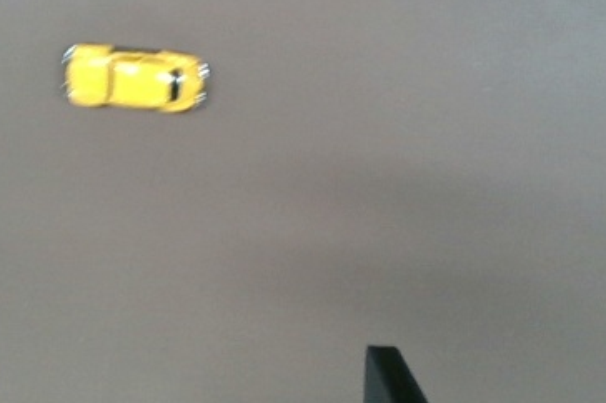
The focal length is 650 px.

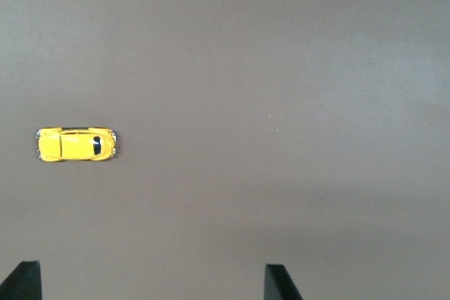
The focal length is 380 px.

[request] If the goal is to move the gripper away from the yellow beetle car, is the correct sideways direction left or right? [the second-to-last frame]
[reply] right
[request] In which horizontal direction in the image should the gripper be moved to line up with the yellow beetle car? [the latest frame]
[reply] left
